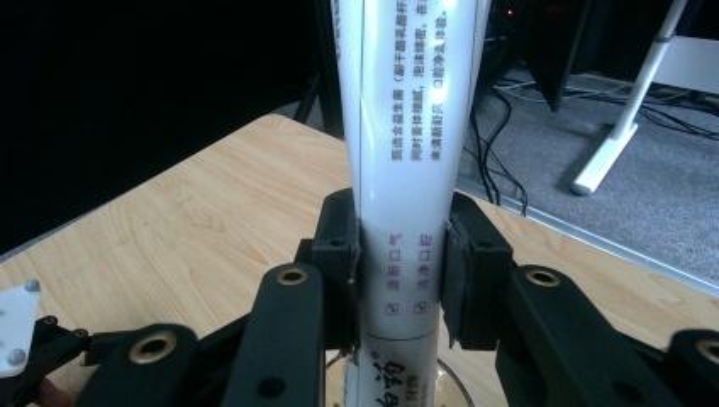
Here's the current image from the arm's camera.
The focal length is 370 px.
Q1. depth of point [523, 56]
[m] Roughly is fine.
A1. 1.80m

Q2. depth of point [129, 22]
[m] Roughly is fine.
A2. 0.82m

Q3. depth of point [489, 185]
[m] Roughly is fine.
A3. 1.33m

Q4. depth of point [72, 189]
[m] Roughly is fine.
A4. 0.81m

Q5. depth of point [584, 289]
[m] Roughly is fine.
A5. 0.30m

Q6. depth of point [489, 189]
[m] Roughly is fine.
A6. 1.32m

